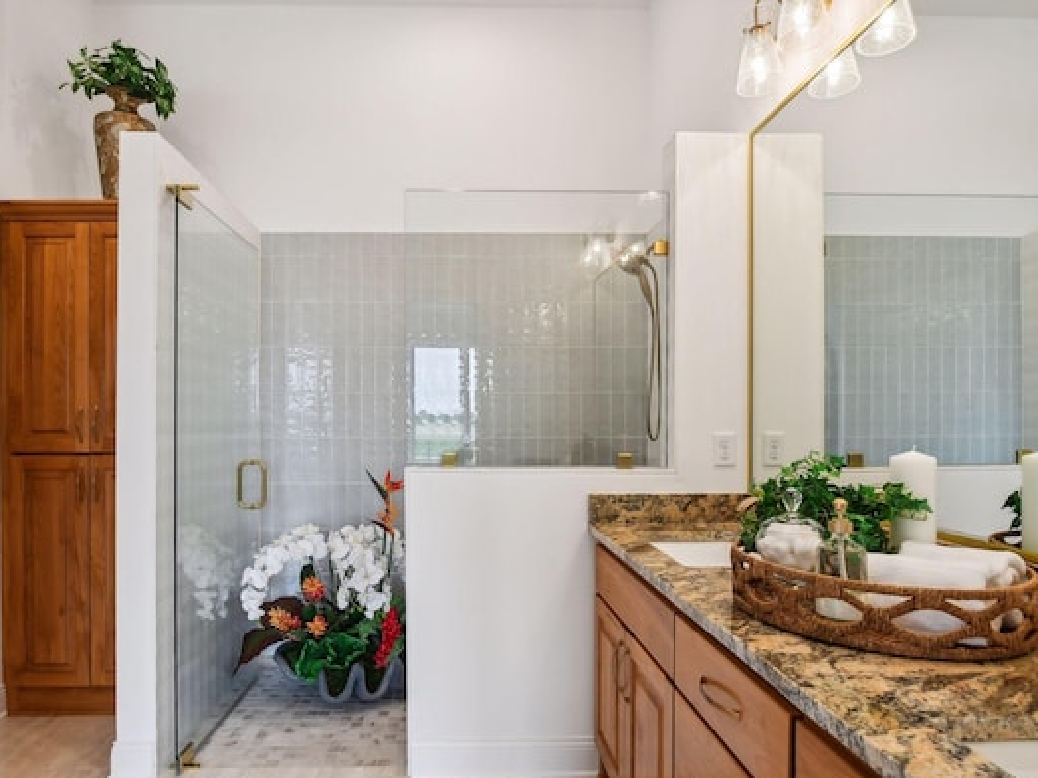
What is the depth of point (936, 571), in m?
1.164
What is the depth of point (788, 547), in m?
1.325
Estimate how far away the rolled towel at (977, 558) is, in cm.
116.0
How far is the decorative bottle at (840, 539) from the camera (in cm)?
121.7
